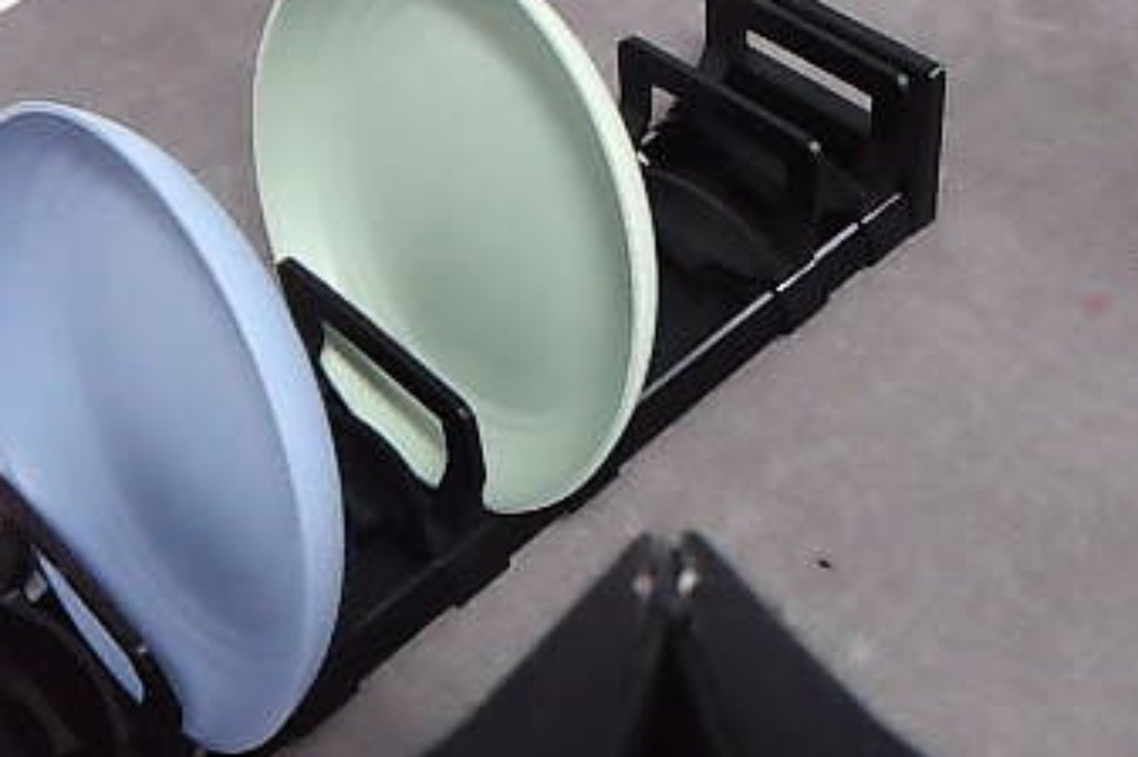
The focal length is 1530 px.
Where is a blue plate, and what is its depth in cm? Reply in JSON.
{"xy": [143, 420], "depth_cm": 50.8}
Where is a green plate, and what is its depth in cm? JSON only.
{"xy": [457, 211], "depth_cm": 53.0}
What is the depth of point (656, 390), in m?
0.548
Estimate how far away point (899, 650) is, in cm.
49.0
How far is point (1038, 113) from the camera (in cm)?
66.5
